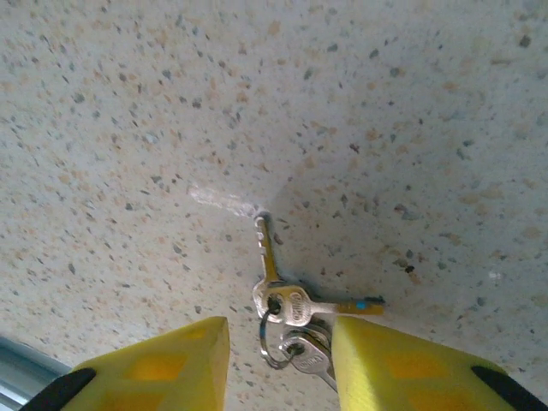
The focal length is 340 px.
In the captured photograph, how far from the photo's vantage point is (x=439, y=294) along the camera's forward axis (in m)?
0.092

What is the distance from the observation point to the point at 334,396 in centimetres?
11.6

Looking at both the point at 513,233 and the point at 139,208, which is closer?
the point at 513,233

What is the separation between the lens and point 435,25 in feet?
0.237

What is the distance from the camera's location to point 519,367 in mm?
91

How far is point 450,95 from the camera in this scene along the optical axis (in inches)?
2.98

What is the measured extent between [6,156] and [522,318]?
0.186 metres

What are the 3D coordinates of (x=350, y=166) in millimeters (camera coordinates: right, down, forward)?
(20, -11, 89)

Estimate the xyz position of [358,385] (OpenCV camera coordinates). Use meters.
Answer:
(0.017, 0.035, 0.066)

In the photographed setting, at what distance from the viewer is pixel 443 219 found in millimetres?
85

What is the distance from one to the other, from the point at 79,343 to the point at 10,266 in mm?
49

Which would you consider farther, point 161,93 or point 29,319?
point 29,319

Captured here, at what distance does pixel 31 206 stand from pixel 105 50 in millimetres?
78

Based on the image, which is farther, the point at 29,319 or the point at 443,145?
the point at 29,319

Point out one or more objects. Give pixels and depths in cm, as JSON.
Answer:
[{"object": "key", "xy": [272, 295], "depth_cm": 10.8}]

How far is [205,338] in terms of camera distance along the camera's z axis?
76 millimetres

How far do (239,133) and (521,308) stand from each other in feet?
0.290

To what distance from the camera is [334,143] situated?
0.088 m
